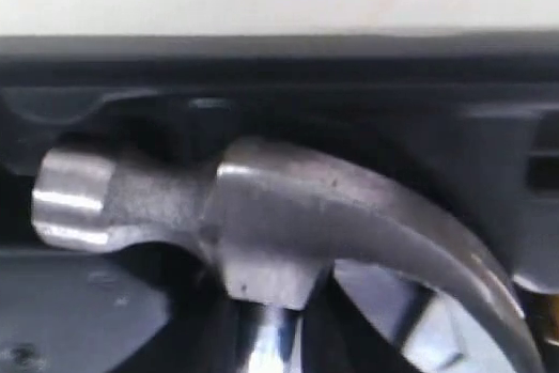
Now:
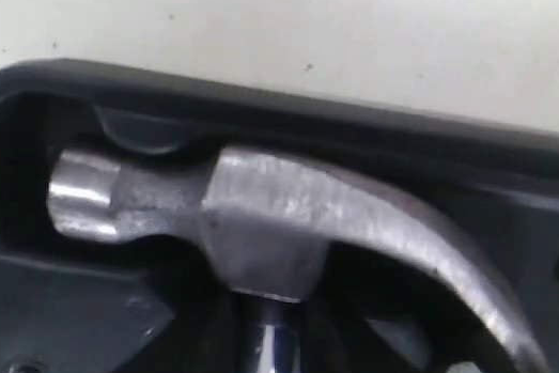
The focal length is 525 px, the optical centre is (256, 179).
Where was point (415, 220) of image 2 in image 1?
moved
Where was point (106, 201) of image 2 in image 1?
moved
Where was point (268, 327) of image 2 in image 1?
moved
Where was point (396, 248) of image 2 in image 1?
moved
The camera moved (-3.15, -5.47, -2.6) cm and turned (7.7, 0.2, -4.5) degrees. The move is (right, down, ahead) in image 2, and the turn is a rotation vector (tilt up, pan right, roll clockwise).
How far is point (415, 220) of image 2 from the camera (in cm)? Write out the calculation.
In image 1: it moved, so can't triangulate
Estimated depth ≈ 9.6 cm
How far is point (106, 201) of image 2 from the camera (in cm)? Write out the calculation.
In image 1: it moved, so can't triangulate
Estimated depth ≈ 10.1 cm
